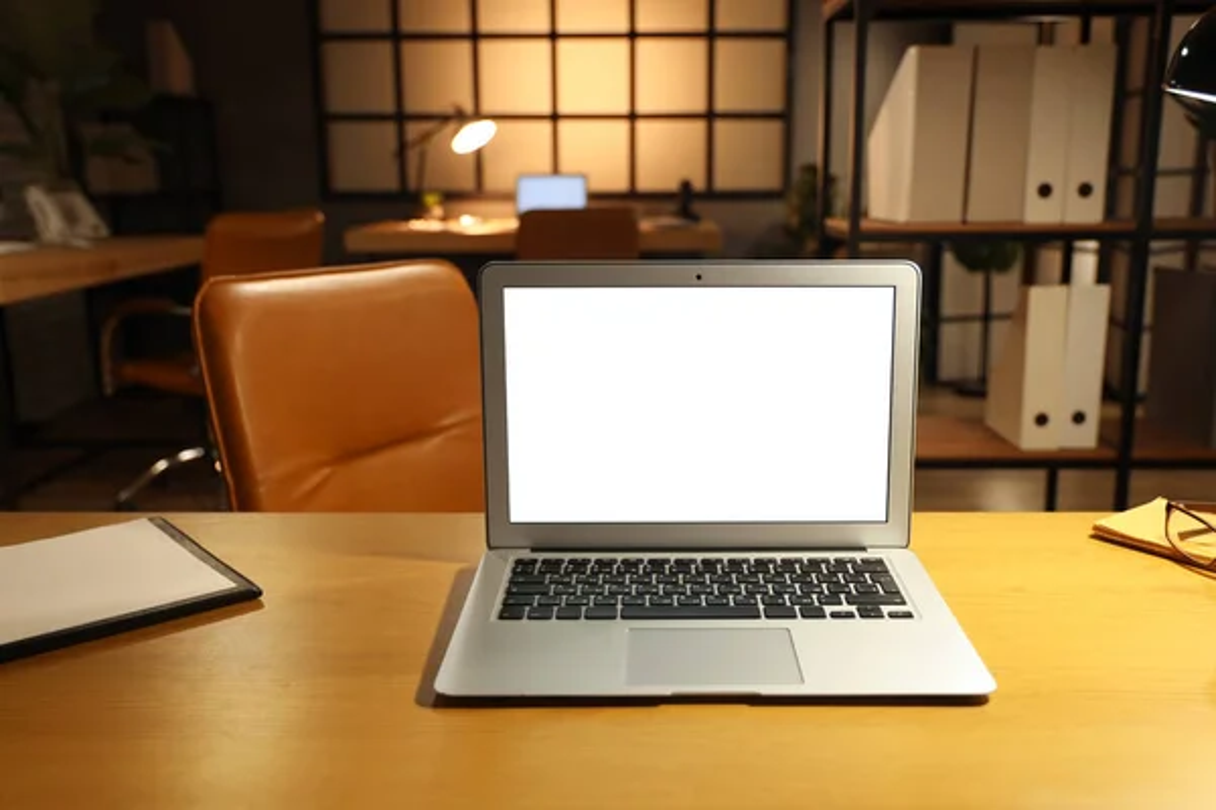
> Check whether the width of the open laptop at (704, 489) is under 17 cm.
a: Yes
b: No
b
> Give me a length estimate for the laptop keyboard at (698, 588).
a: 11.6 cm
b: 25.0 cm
b
